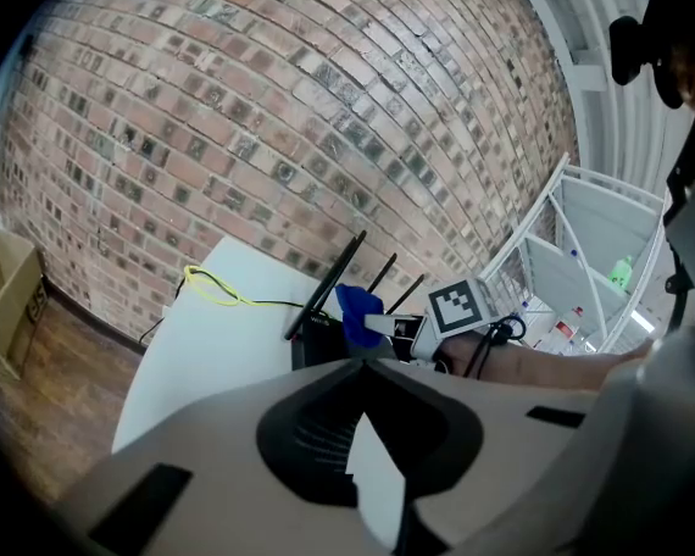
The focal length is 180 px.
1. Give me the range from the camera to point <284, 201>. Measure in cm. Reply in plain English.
From the viewpoint of this photo, point <284, 201> is 43.5 centimeters away.
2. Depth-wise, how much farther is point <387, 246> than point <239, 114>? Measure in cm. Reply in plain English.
The extra depth of point <387, 246> over point <239, 114> is 29.3 centimeters.
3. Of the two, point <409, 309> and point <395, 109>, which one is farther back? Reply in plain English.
Of point <409, 309> and point <395, 109>, the one sitting further away is point <409, 309>.
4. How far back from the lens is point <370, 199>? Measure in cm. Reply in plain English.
The depth of point <370, 199> is 48.3 centimeters.
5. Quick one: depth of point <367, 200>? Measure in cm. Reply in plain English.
The range from the camera to point <367, 200> is 48.2 centimeters.
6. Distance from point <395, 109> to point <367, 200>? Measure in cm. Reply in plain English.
Straight-line distance, point <367, 200> to point <395, 109>: 26.2 centimeters.
